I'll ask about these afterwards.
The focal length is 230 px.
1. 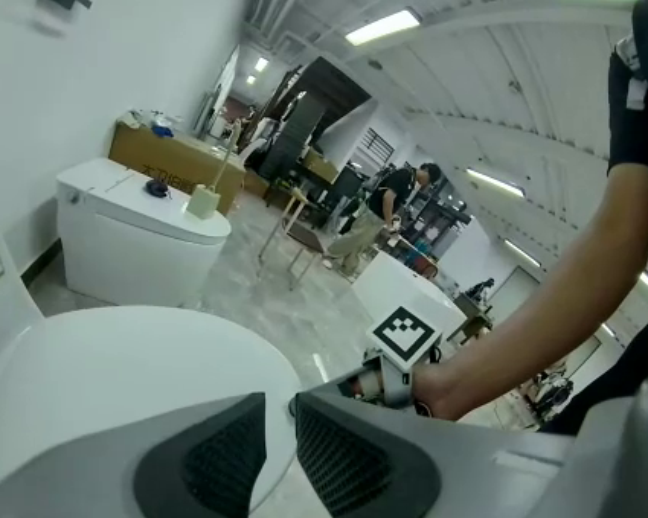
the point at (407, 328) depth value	0.26 meters
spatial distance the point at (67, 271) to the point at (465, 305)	5.10 meters
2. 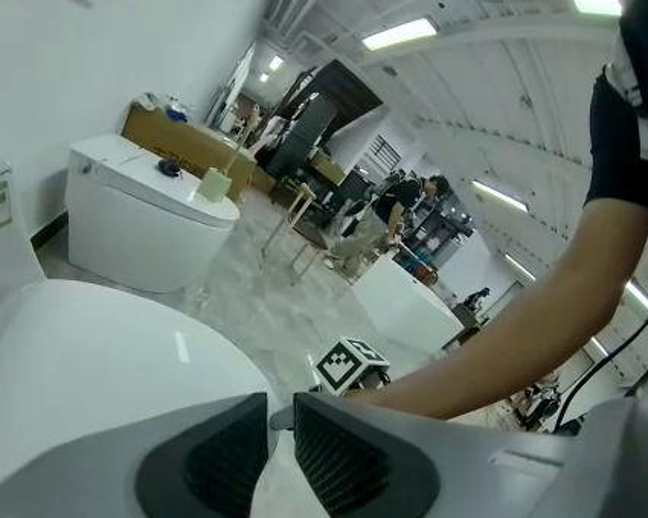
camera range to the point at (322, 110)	3.96 meters
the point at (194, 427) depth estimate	0.06 meters
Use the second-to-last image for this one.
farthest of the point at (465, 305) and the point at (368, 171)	the point at (368, 171)
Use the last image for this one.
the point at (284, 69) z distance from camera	4.63 meters
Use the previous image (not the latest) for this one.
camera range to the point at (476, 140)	3.60 meters
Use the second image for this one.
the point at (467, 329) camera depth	3.89 meters
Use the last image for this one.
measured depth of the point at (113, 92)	0.66 meters
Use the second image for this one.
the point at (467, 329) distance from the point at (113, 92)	5.20 meters
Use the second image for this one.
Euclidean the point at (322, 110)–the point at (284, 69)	2.03 meters
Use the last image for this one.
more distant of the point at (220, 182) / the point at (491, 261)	the point at (491, 261)
